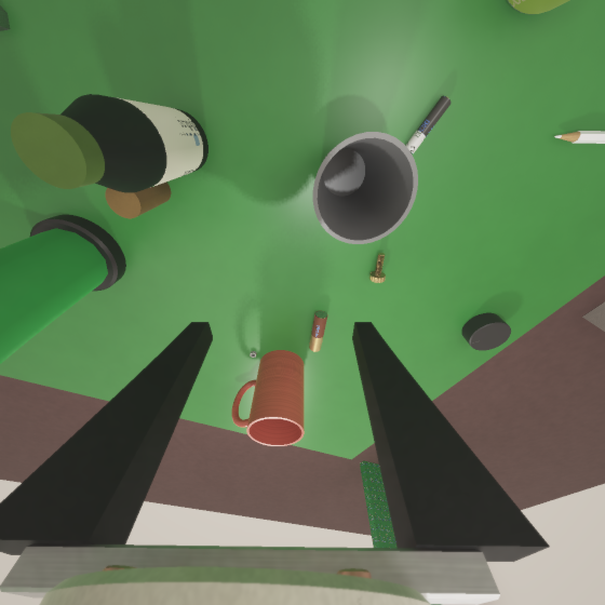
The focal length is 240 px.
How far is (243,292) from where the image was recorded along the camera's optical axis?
12.90 inches

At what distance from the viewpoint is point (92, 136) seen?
118 millimetres

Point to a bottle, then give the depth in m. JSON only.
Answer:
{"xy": [110, 144], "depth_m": 0.127}

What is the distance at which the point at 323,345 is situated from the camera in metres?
0.38

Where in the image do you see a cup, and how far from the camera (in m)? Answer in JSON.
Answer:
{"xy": [365, 187], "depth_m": 0.235}

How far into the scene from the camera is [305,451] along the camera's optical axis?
236.3 centimetres

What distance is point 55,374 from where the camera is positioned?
0.43m

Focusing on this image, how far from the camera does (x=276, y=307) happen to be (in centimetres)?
34.2

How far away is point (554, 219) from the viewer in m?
0.27

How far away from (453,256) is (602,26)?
0.20 m

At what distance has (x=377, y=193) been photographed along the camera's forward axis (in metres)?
0.21

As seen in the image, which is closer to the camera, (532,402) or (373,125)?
(373,125)

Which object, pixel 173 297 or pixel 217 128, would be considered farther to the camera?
pixel 173 297

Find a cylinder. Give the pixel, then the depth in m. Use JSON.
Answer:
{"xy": [137, 200], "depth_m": 0.206}

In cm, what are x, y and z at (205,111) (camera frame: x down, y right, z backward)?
(-17.1, -8.7, -21.7)

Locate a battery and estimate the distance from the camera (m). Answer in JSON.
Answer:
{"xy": [428, 123], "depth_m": 0.213}

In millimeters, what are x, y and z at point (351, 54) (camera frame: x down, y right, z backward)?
(-200, 40, -196)

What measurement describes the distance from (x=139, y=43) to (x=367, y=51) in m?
0.18

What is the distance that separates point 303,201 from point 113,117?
16.6cm

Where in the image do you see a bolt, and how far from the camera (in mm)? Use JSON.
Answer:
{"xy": [377, 273], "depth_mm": 296}

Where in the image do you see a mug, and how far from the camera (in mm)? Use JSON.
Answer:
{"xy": [274, 401], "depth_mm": 316}

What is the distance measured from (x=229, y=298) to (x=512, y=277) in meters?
0.37

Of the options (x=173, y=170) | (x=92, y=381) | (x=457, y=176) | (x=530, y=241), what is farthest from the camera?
(x=92, y=381)
